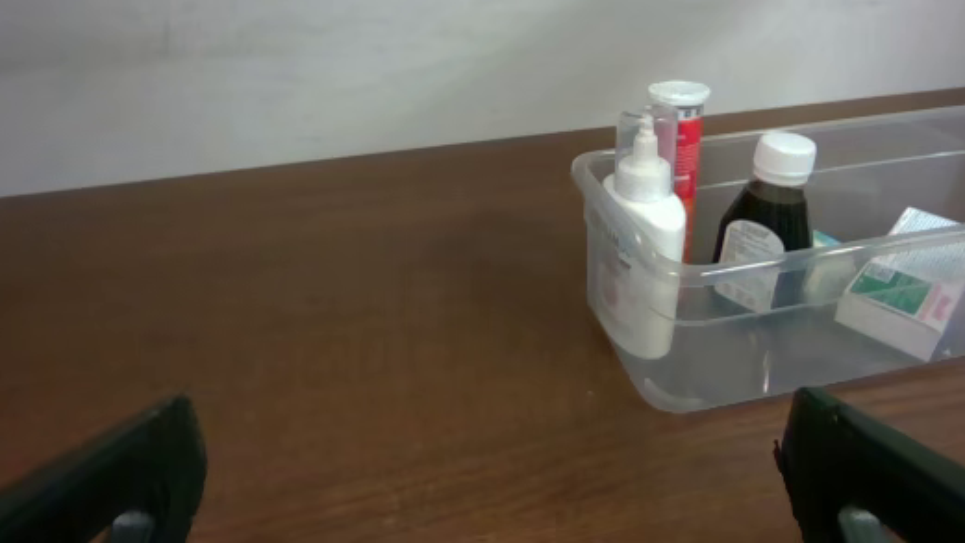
distance gripper fingertips→the small bottle near (765,230) in inches?
Estimated at 11.1 in.
